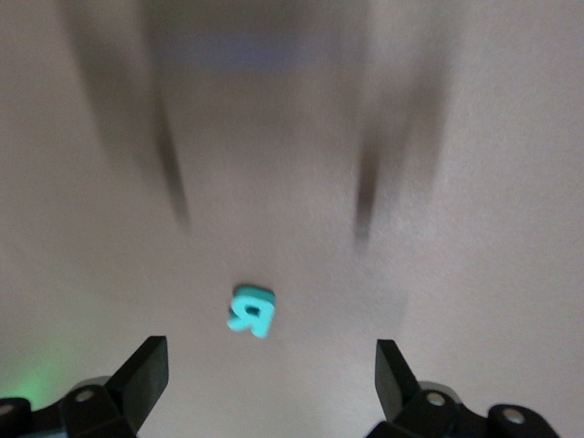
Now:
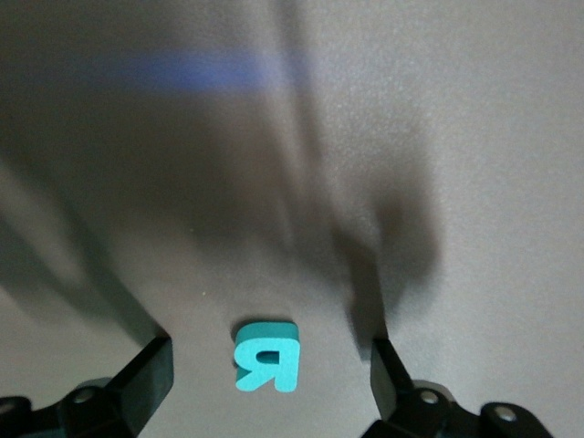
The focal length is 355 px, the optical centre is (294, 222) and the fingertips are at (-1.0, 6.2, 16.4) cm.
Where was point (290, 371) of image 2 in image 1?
[264, 324]
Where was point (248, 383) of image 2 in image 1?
[236, 325]
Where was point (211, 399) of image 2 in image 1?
[208, 328]
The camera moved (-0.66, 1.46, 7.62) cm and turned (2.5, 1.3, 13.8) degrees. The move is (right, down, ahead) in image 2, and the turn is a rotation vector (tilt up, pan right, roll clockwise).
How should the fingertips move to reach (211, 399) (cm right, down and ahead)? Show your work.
Same point in image 1: (208, 328)
Lens distortion: small
Corrected for the turn = (208, 328) rotated by (-2.5, -1.3, -13.8) degrees = (228, 364)
Disparity in y = 364 - 399 = -35 px
Pixels from centre = 364 - 222 = 142 px
Depth = (focal length * move down - pixels from centre * move ahead) / disparity = (355 * 1.46 - 142 * 7.62) / (-35) = (518.3 - 1082.04) / (-35) = -563.74 / (-35) = 16.1 cm
Right of the camera = (x - centre x) * depth / focal length = (211 - 294) * 16.1 / 355 = -3.8 cm
Down from the camera = (y - centre y) * depth / focal length = (399 - 222) * 16.1 / 355 = 8.0 cm
Offset = (right, down, depth) - fingertips = (-3.8, 8.0, 16.1) - (-1.0, 6.2, 16.4) = (-2.8, 1.8, -0.3) cm
Between the fingers? maybe
